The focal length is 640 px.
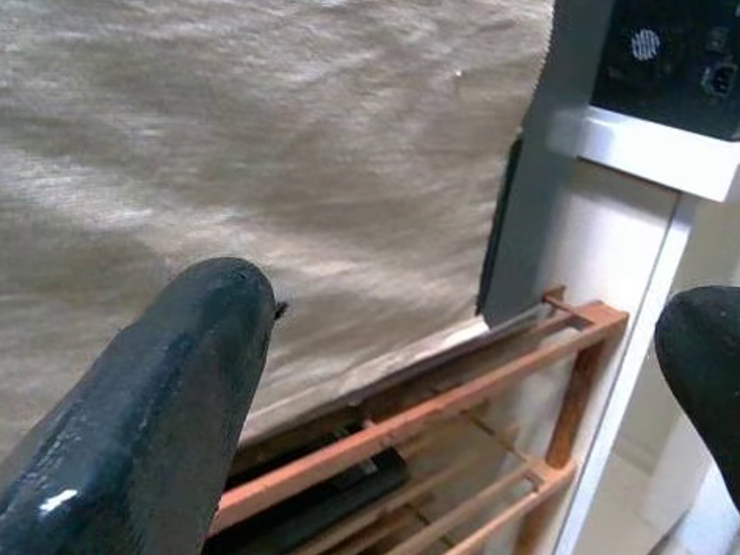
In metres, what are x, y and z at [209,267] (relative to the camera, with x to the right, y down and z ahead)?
(-0.023, -0.002, 0.092)

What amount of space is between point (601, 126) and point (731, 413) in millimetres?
503

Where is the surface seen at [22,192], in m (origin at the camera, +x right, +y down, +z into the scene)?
(-0.113, -0.028, 0.216)

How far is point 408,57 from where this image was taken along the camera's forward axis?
29.2 cm

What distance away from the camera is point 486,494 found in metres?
0.59

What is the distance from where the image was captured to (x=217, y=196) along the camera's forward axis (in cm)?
26.0

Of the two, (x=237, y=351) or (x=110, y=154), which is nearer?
(x=237, y=351)

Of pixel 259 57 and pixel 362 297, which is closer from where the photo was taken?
pixel 259 57

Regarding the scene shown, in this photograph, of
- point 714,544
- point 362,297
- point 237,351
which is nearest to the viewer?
point 237,351

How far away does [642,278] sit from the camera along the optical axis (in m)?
0.56

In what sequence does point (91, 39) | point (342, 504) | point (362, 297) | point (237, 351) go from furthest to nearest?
1. point (342, 504)
2. point (362, 297)
3. point (91, 39)
4. point (237, 351)

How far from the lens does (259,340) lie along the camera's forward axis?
0.325 ft

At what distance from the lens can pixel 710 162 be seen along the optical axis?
0.48 m

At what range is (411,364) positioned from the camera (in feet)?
1.30

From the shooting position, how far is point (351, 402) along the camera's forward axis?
378 mm

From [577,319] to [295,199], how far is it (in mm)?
355

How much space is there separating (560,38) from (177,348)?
0.36 meters

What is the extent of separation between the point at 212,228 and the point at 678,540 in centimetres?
105.0

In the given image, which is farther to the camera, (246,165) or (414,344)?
(414,344)

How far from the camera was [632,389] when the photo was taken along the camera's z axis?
1.925 ft

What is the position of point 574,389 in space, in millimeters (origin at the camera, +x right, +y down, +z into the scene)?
(195, 107, 601)

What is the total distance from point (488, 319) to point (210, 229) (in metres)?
0.23

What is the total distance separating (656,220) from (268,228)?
0.39 metres
